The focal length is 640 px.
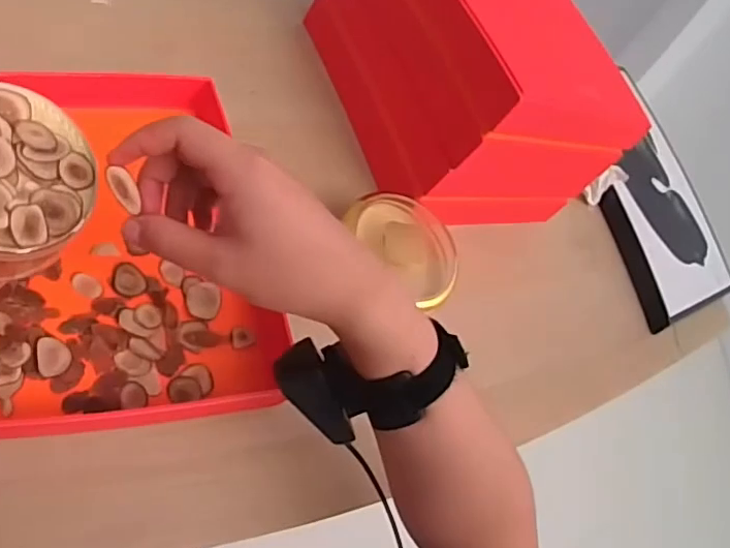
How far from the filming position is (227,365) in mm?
475

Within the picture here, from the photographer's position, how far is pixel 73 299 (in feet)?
1.39

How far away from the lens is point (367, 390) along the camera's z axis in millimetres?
351

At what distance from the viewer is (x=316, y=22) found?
714 mm

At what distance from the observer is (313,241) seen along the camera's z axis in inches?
12.30

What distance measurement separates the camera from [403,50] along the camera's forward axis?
0.61 m

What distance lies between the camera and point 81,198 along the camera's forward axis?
32.9 centimetres

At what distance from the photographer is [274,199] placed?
30.6 cm
